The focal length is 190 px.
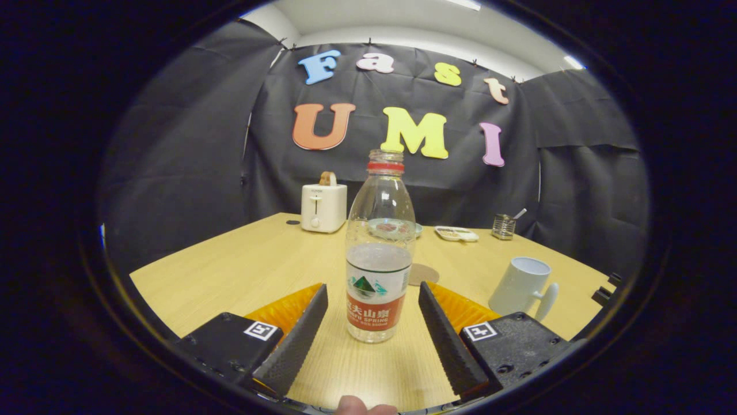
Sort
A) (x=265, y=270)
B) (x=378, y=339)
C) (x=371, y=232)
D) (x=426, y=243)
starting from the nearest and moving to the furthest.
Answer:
1. (x=371, y=232)
2. (x=378, y=339)
3. (x=265, y=270)
4. (x=426, y=243)

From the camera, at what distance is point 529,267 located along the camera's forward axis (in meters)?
0.224

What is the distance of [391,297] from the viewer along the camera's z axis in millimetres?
153

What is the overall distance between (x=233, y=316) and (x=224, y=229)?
2.907ft

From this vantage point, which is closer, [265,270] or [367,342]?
[367,342]

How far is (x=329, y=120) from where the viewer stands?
809 mm

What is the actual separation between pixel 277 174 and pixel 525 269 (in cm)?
98.6

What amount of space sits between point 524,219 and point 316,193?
3.866 ft

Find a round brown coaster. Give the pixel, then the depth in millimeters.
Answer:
(423, 274), 354 millimeters

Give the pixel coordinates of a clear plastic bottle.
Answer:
[378,253]

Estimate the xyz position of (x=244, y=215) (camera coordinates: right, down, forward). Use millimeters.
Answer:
(-664, 6, 811)

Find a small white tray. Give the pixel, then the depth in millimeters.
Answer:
(456, 233), 634 millimeters

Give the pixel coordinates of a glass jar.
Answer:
[504,226]

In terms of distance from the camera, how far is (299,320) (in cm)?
8.9

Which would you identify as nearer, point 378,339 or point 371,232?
point 371,232

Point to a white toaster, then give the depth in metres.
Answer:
(323, 207), 0.559 metres

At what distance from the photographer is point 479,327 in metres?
0.067

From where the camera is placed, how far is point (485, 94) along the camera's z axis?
82.4 cm

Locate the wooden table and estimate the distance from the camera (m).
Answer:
(242, 271), 0.292 m

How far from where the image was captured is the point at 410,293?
0.289 meters

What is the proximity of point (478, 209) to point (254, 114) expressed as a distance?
1.351 metres

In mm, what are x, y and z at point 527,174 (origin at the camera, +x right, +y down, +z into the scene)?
(975, -290, 870)

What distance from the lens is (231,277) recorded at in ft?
0.861
